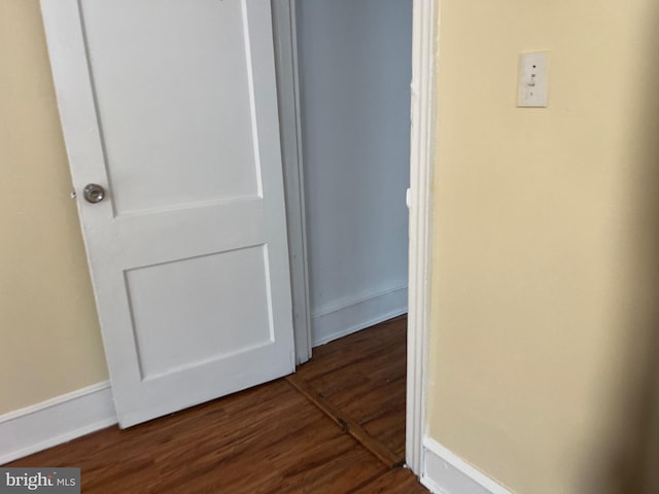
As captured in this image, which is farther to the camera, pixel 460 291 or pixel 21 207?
pixel 21 207

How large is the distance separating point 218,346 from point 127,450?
0.49 meters

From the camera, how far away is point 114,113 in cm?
165

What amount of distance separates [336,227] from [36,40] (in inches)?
56.0

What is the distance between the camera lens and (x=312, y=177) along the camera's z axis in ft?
7.54

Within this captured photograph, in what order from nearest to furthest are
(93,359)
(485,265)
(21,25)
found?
1. (485,265)
2. (21,25)
3. (93,359)

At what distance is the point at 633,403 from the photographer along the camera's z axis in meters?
1.05

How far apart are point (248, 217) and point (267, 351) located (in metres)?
0.60

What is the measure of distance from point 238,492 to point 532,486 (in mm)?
888

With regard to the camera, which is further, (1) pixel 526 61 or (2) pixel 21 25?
(2) pixel 21 25

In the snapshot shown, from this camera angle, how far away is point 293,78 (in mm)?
2018

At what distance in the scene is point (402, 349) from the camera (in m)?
2.43

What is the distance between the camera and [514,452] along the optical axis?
1.30m

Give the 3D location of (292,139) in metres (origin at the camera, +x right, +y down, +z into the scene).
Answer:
(-0.15, -0.45, 2.07)

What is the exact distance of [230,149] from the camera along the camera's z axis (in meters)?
1.87

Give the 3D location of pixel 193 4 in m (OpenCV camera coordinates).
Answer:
(-0.47, -0.83, 1.69)

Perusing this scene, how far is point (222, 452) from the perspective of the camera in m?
1.76

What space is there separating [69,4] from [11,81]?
306 millimetres

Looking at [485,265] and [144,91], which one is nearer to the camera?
[485,265]

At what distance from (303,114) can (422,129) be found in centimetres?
100

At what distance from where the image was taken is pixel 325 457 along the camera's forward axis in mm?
1721

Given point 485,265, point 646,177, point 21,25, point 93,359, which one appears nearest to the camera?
point 646,177

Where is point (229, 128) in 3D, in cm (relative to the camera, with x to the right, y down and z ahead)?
(-38, -45, 185)
